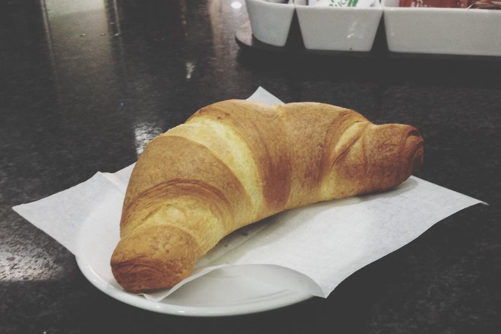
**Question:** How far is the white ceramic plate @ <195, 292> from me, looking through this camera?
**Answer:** 0.41 m

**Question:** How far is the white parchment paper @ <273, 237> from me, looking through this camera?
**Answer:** 0.45 m

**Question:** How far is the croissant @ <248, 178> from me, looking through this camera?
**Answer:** 0.45 m

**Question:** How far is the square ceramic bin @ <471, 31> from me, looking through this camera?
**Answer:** 0.66 m

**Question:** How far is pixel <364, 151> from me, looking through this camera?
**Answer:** 0.47 m

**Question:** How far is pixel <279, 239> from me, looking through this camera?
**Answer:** 0.45 m

